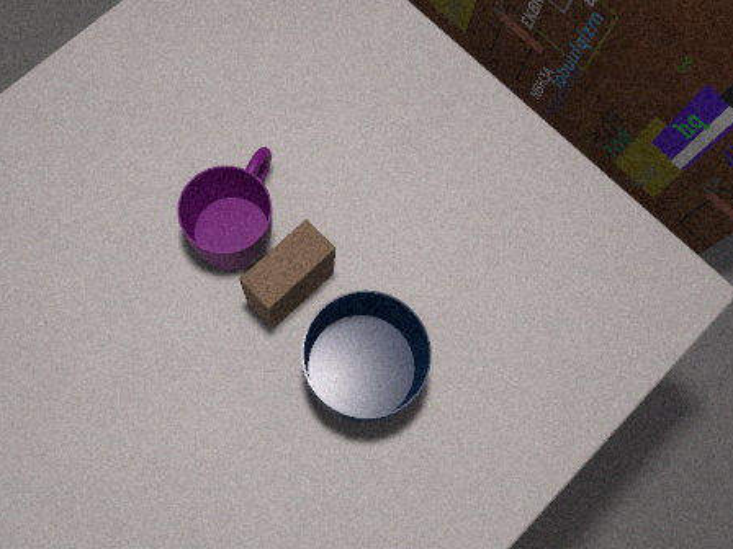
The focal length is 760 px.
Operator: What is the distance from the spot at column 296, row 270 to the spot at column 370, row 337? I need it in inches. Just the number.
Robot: 3.9
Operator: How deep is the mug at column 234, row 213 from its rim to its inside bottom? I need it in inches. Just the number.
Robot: 2.2
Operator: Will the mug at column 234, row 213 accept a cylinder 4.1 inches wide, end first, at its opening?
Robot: No
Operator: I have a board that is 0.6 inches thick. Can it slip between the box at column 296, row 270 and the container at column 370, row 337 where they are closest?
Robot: Yes
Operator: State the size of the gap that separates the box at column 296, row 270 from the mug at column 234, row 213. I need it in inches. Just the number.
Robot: 0.6
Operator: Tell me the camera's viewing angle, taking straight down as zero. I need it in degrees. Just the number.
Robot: 17
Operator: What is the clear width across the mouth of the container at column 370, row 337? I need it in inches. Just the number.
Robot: 3.7
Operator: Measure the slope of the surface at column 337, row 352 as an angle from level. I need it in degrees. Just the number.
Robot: 0
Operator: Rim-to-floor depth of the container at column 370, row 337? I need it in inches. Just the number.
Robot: 2.5
